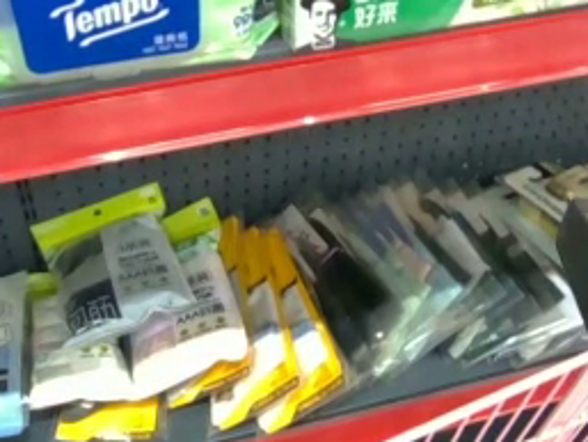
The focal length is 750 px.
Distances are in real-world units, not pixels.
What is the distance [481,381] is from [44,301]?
18.15 inches

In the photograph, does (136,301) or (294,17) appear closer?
(294,17)

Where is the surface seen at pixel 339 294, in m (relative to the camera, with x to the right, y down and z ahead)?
(0.046, 0.077, 0.799)

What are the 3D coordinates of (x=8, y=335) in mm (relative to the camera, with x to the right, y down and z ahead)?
(-288, 115, 727)

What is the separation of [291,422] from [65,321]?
0.247m

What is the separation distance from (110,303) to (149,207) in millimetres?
167

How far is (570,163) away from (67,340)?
0.734 metres

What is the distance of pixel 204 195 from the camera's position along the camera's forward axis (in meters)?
0.888

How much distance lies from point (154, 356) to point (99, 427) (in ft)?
0.284

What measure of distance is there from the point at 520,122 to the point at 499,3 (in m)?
0.551

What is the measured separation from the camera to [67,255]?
2.640 feet

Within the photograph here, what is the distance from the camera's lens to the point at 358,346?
761mm

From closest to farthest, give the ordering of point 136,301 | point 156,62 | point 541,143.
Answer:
point 156,62 → point 136,301 → point 541,143

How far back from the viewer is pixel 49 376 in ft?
2.303

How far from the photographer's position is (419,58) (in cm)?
47.0

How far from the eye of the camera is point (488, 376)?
0.779m

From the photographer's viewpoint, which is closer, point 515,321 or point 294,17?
point 294,17

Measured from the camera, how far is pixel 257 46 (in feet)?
1.441

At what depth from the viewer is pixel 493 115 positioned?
97.6cm

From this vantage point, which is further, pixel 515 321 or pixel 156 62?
pixel 515 321

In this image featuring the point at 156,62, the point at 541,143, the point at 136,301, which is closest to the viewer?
the point at 156,62

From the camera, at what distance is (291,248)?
0.864 m

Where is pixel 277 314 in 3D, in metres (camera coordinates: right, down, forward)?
(-0.018, 0.096, 0.766)
